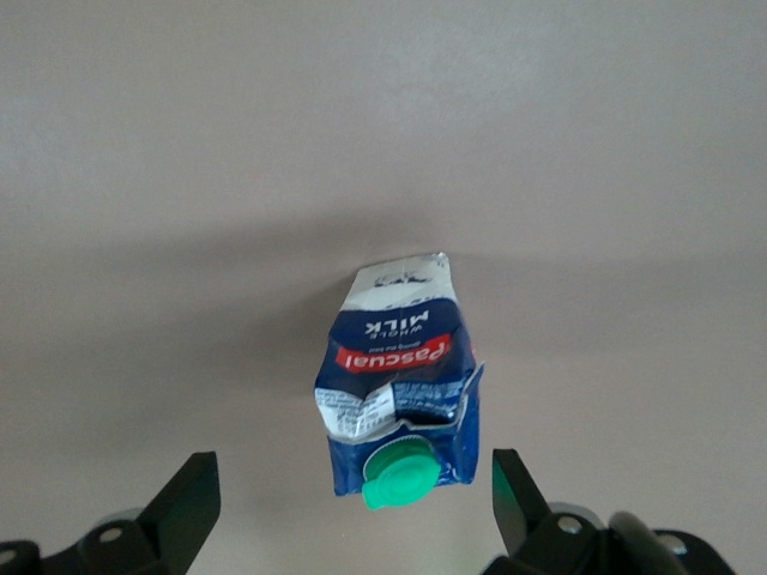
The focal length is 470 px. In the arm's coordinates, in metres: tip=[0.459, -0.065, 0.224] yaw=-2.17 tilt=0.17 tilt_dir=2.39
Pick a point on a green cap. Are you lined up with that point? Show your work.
Green cap: pixel (403, 470)
Going straight down, the gripper lands at: (360, 421)
Gap right in the image ≈ 0.017 m
Gap up in the image ≈ -0.023 m
Image right, in the arm's axes = (cos(yaw), sin(yaw)) = (cos(-2.17), sin(-2.17)) = (-0.564, -0.826)
Image up, in the arm's axes = (-sin(yaw), cos(yaw)) = (0.826, -0.564)
Move = gap right × image right + gap up × image up = 0.017 × (-0.564, -0.826) + (-0.023) × (0.826, -0.564) = (-0.029, -0.001) m
New position = tip + move = (0.459, -0.065) + (-0.029, -0.001) = (0.430, -0.066) m
Length of the move = √((-0.029)² + (-0.001)²) = 0.029 m
Lined up (within 0.02 m)? 0.029 ≥ 0.02, so no
